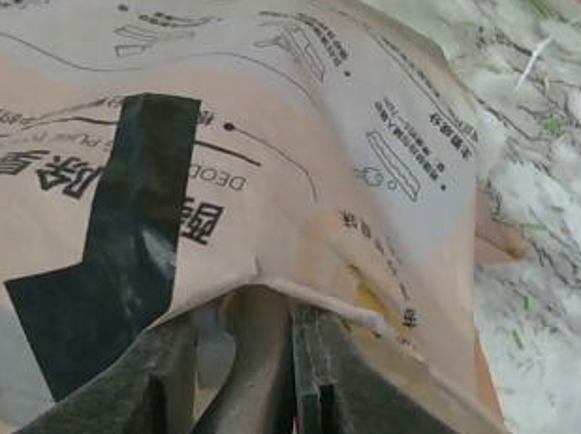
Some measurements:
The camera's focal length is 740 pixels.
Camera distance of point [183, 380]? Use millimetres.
approx. 120 mm
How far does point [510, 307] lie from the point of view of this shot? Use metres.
approx. 0.330 m
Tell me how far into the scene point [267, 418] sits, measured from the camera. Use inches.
approx. 4.2 in
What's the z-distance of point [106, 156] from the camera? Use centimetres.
approx. 15.1 cm
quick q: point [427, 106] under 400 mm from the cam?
yes
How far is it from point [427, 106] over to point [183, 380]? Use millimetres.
approx. 128 mm
